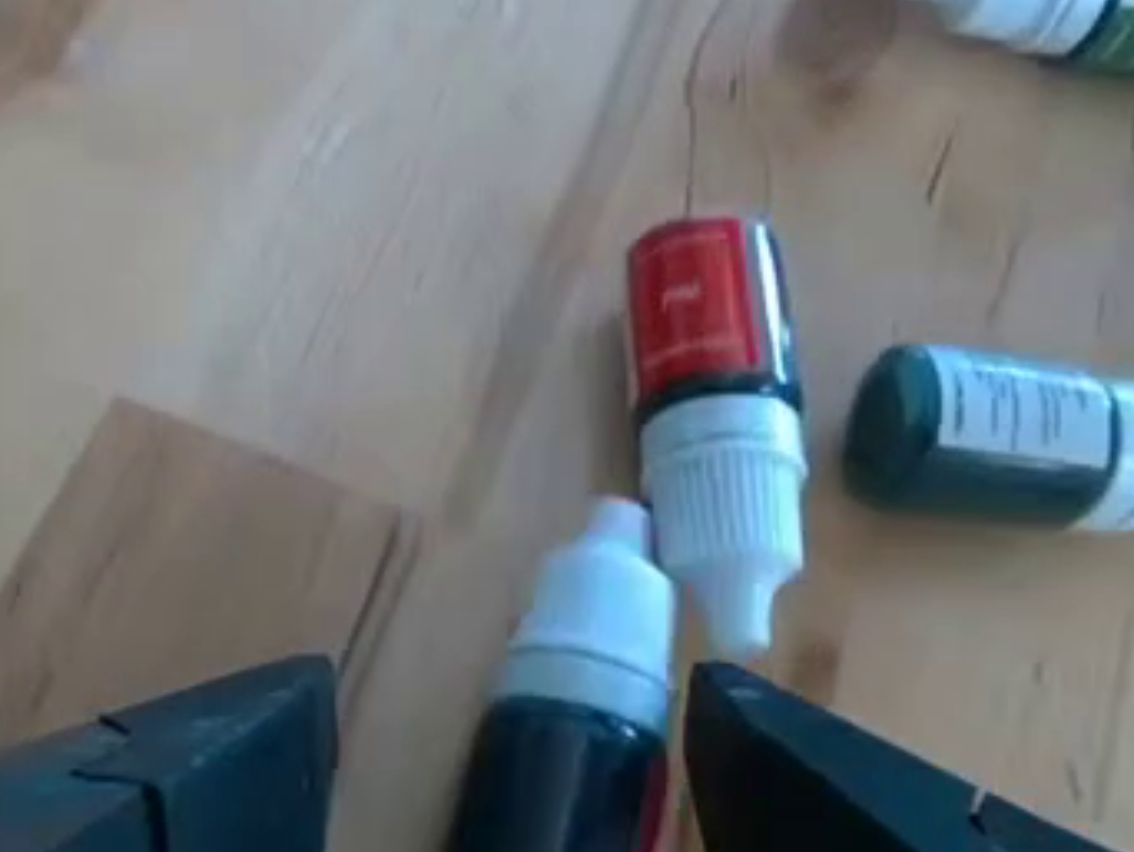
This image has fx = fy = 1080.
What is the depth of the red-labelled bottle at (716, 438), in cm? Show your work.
Actual size ≈ 1.7 cm
Edge pixels: (640, 444), (802, 433)
Size in pixels = √((802 - 640)² + (444 - 433)²) = 162 px
Depth = focal length × actual size / size in pixels = 1080 × 1.7 / 162 = 11.3 cm
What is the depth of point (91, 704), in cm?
11.1
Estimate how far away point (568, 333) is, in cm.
13.5
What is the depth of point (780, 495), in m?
0.113
